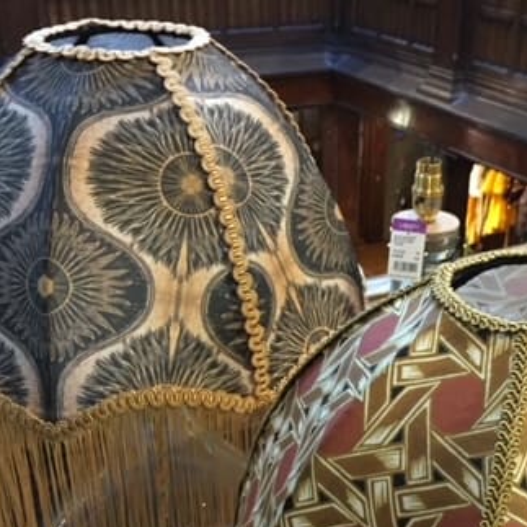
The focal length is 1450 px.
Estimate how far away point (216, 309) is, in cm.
104.2
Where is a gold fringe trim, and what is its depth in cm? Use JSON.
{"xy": [85, 485], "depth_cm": 105.8}
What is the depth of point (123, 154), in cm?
102.2
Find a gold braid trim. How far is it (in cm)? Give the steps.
Pixel: (225, 221)
Endpoints: (167, 57), (271, 397)
Size in pixels = sqrt((271 - 167)^2 + (397 - 57)^2) = 356 px
Actual size: about 25.4 cm
Depth = focal length * actual size / size in pixels = 1450 * 25.4 / 356 = 103.5 cm
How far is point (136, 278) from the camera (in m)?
1.02
